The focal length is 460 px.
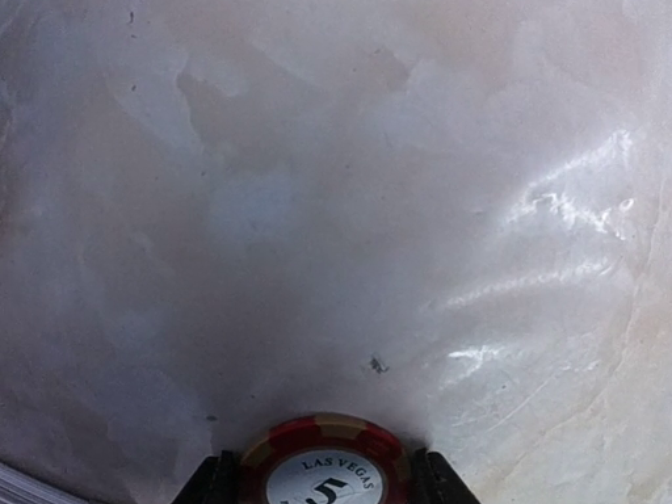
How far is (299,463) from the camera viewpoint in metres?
0.09

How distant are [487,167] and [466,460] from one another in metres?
0.07

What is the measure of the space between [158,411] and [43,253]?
4.1 centimetres

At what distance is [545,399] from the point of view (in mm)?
93

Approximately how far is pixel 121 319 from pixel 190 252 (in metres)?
0.02

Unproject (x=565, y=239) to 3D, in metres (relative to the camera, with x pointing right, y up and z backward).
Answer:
(0.045, 0.002, -0.084)

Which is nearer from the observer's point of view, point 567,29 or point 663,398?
point 567,29

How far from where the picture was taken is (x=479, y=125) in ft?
0.26

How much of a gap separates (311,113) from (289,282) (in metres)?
0.03

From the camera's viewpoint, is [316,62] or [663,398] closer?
[316,62]

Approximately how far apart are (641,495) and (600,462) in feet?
0.10

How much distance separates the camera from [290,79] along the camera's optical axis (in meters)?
0.07

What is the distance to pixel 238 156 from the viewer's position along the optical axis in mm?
78

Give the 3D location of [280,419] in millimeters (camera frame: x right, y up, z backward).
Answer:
(-11, -35, -91)

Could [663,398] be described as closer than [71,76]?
No

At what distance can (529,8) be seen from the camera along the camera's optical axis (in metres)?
0.07

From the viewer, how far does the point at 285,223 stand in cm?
8.1

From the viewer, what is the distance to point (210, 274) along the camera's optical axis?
0.08 m

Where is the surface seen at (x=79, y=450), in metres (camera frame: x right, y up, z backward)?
(-0.061, -0.048, -0.093)

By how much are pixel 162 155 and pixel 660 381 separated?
12.5cm

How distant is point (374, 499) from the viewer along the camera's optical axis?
9.0cm
